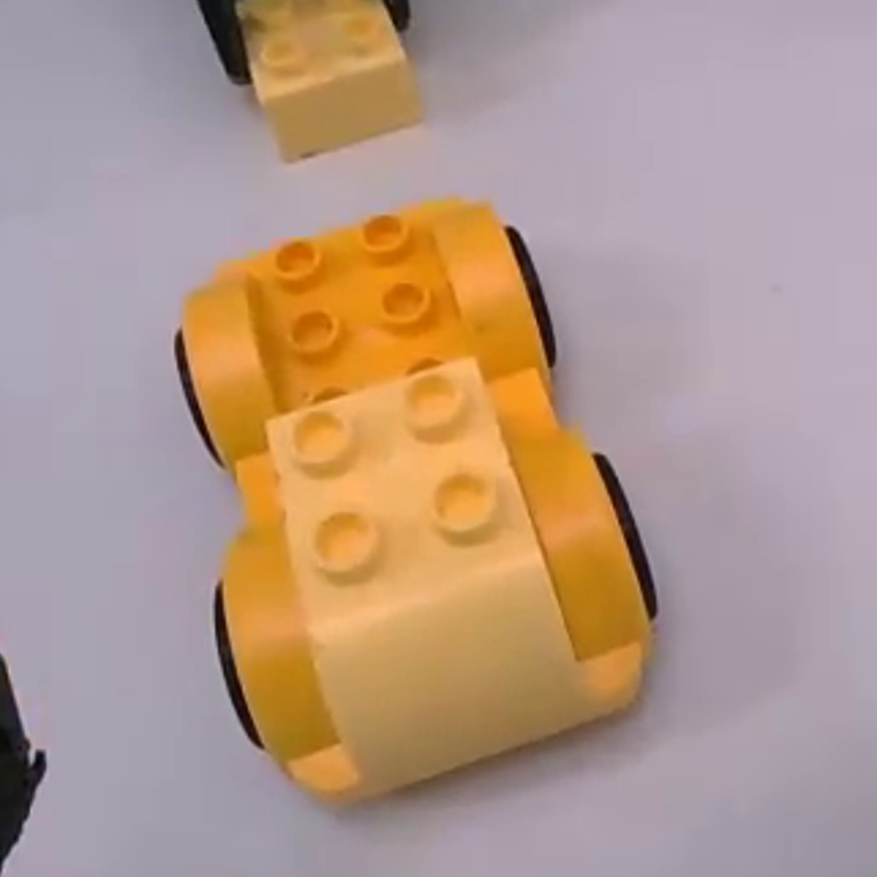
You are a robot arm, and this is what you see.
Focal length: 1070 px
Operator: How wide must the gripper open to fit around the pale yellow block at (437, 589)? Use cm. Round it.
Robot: 3 cm
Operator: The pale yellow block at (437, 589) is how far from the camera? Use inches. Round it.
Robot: 5 in
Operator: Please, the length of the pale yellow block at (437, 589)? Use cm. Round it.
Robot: 5 cm
